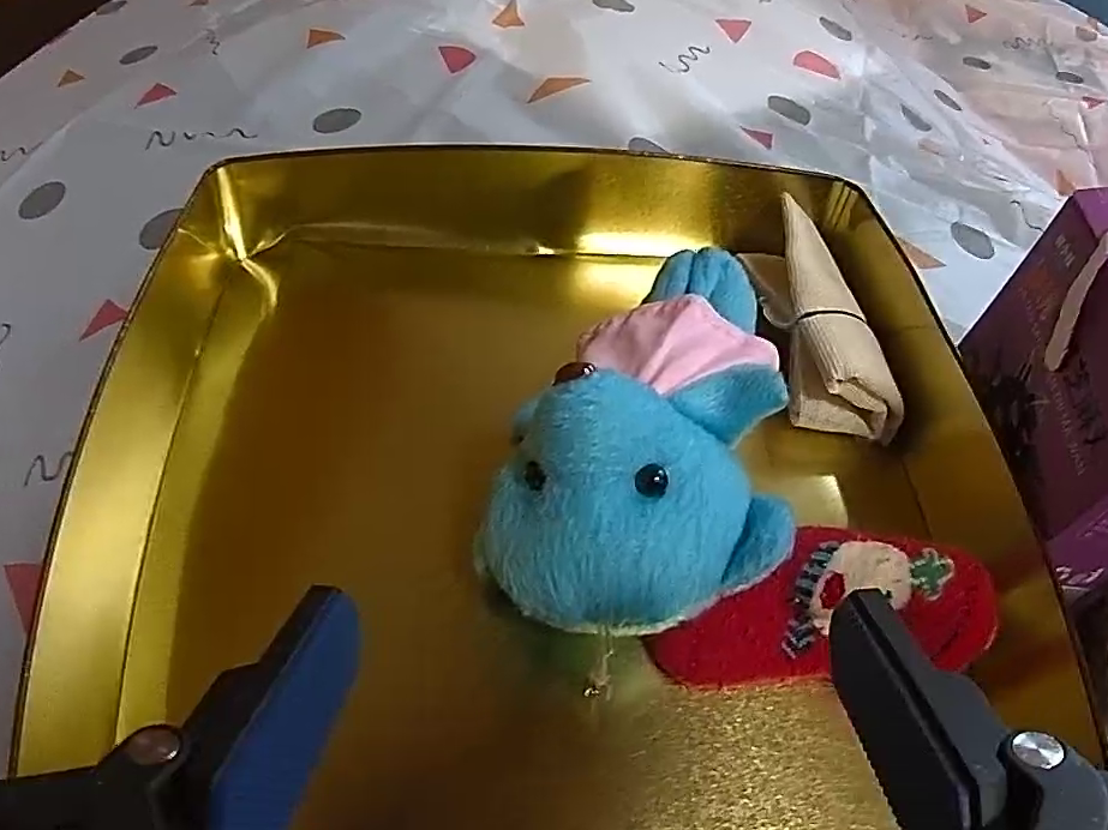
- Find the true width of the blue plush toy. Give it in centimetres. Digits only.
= 10.1
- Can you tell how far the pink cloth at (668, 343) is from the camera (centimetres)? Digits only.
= 22.2
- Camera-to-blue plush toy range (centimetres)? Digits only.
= 17.8
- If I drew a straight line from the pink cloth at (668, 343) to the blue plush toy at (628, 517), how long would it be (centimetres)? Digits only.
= 6.5
